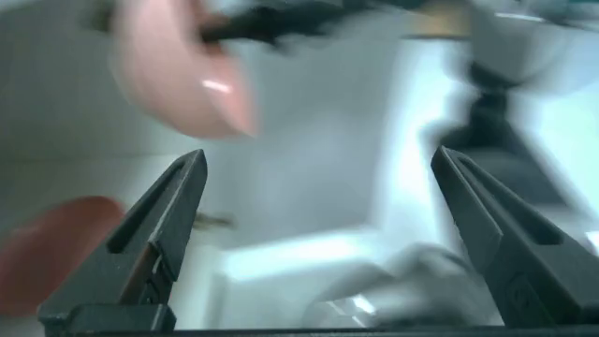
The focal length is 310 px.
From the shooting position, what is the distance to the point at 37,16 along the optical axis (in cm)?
39.9

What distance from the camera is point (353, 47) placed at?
0.46 meters

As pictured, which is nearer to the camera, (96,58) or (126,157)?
(96,58)

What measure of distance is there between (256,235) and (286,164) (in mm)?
225

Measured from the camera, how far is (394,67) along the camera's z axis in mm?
499

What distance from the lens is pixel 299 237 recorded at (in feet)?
2.49

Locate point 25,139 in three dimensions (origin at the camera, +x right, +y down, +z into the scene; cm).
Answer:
(-48.1, -6.0, 54.2)

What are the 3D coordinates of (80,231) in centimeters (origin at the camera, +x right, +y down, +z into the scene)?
(-28.6, 7.6, 40.5)

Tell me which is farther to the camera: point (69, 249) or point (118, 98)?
point (118, 98)

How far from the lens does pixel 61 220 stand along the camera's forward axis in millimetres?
431

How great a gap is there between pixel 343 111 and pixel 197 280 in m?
0.39

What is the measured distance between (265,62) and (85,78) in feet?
0.88

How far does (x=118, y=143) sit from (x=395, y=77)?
1.614ft

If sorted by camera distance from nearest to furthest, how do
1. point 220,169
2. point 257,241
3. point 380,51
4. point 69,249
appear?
1. point 69,249
2. point 380,51
3. point 220,169
4. point 257,241

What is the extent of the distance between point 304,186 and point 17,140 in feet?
1.73

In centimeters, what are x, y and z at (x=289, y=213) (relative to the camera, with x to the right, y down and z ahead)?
(-1.9, 9.0, 69.5)

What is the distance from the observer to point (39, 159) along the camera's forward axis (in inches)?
22.46

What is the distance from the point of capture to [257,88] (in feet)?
1.59

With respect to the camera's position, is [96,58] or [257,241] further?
[257,241]

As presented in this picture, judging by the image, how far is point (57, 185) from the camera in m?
0.52

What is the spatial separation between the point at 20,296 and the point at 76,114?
0.29 meters

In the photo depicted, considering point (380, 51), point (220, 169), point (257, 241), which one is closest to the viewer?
point (380, 51)

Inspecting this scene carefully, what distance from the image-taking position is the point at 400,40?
18.56 inches
